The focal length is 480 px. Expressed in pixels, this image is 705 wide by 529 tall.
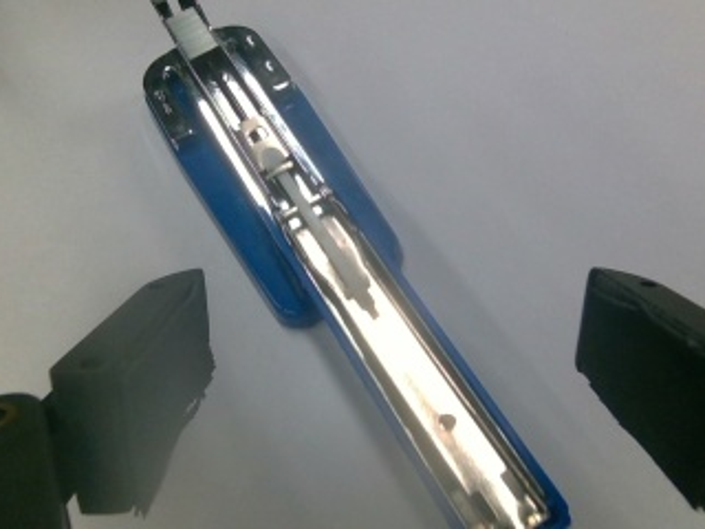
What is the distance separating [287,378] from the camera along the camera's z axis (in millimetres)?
154

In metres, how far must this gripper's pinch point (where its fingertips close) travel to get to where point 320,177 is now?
0.051

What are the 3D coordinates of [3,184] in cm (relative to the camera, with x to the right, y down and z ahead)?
(-14.6, -3.4, 19.8)

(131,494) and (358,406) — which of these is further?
(358,406)

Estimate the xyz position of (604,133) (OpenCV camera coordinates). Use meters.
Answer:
(0.096, -0.050, 0.182)

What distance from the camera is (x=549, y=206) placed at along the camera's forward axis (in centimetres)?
17.1

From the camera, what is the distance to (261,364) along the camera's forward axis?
0.157 m

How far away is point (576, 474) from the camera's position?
0.447ft

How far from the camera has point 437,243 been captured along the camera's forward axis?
169mm

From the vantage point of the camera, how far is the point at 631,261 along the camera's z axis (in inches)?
6.31

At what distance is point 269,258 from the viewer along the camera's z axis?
159 mm

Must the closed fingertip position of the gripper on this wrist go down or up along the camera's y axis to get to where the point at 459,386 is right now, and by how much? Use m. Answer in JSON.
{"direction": "down", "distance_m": 0.023}

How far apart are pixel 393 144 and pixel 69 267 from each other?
132 mm

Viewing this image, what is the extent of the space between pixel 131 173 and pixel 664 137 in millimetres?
208

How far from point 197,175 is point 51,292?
0.225 ft

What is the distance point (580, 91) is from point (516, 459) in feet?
0.496

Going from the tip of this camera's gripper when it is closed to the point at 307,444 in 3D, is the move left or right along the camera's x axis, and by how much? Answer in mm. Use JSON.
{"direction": "left", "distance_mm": 22}

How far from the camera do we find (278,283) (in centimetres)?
15.5

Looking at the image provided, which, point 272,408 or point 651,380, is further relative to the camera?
point 272,408

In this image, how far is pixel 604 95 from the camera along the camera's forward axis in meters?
0.189

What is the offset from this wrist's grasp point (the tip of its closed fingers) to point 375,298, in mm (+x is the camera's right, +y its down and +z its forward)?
(-2, 3, 16)

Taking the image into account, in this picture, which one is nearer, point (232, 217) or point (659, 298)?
point (659, 298)

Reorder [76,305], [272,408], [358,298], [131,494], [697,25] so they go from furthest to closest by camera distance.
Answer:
[697,25], [76,305], [272,408], [358,298], [131,494]

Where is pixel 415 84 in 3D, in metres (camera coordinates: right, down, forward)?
(0.026, -0.075, 0.200)

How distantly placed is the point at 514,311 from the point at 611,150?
76mm

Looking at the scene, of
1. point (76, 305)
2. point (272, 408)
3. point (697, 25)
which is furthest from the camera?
point (697, 25)

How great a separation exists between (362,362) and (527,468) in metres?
0.045
